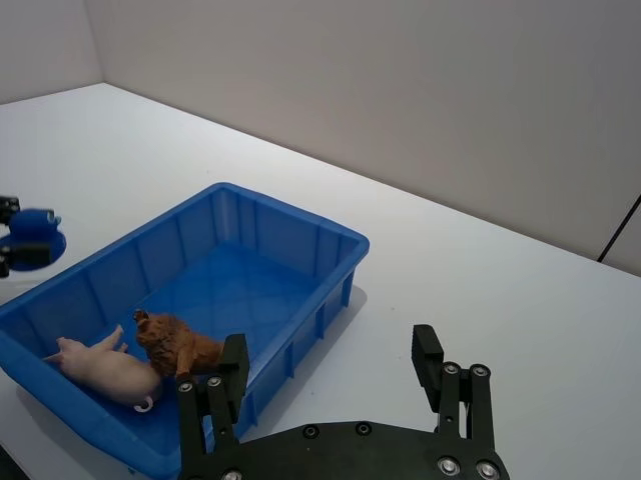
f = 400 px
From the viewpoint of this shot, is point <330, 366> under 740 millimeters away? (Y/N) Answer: Y
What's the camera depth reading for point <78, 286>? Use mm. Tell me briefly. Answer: Depth: 304 millimeters.
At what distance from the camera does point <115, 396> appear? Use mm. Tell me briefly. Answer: It's about 274 millimeters away.
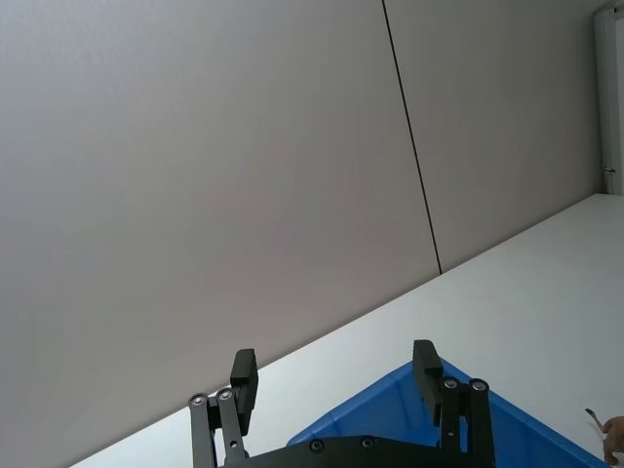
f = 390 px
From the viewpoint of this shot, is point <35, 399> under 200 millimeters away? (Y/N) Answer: N
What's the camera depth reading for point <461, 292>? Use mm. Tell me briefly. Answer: Depth: 619 millimeters.
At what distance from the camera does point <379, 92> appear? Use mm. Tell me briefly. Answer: It's about 589 millimeters away.
